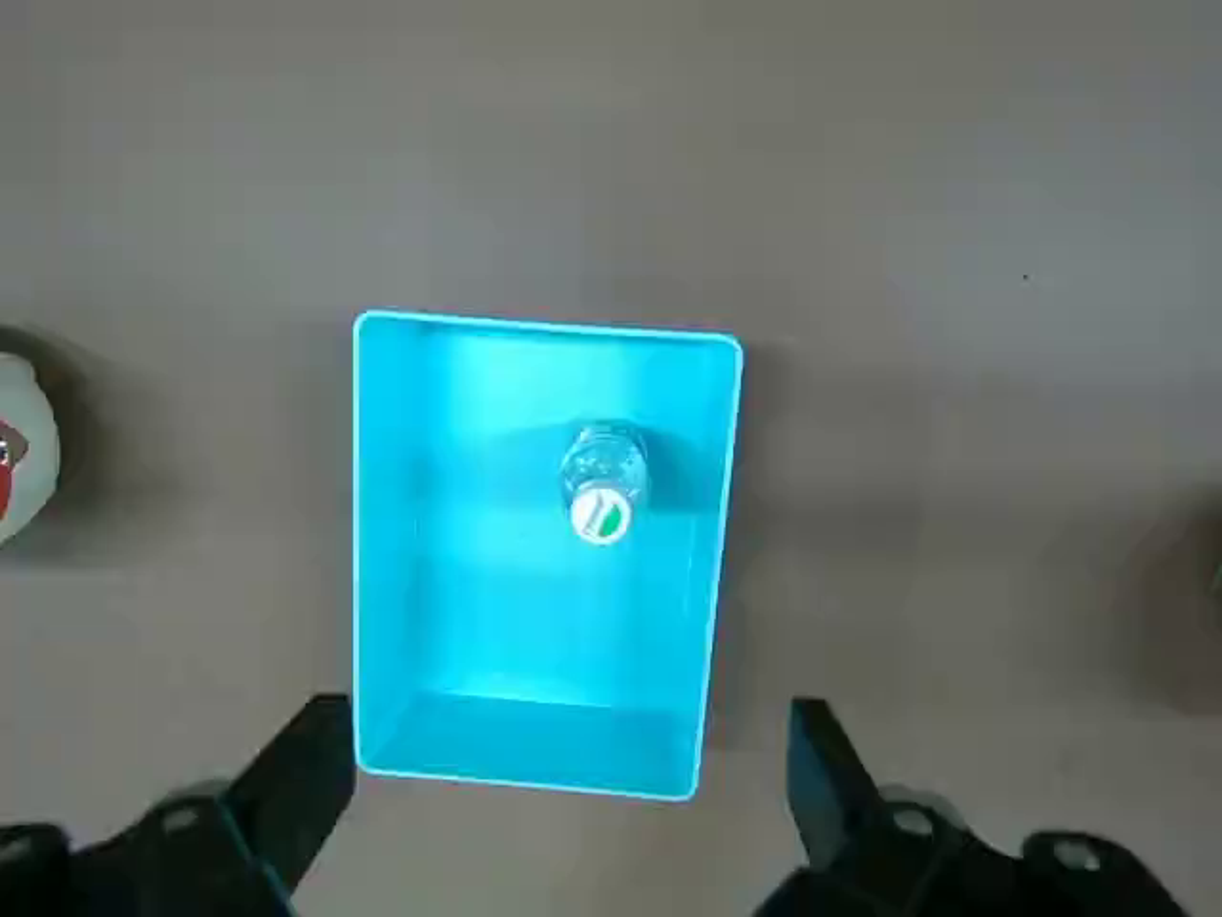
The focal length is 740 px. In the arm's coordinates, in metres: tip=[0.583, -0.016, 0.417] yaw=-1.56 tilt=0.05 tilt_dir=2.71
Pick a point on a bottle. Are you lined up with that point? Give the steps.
Bottle: pixel (608, 484)
Where the gripper would land: (618, 472)
Offset right in the image ~ -0.005 m
Offset up in the image ~ -0.004 m
Image right, in the arm's axes = (cos(yaw), sin(yaw)) = (cos(-1.56), sin(-1.56)) = (0.011, -1.000)
Image up, in the arm's axes = (-sin(yaw), cos(yaw)) = (1.000, 0.011)
Move = offset right * image right + offset up * image up = -0.005 * (0.011, -1.000) + (-0.004) * (1.000, 0.011) = (-0.004, 0.005) m
Target = tip + move = (0.583, -0.016) + (-0.004, 0.005) = (0.579, -0.011) m
Distance to move = sqrt((-0.004)**2 + 0.005**2) = 0.006 m
Lined up (within 0.02 m)? 0.006 < 0.02, so yes
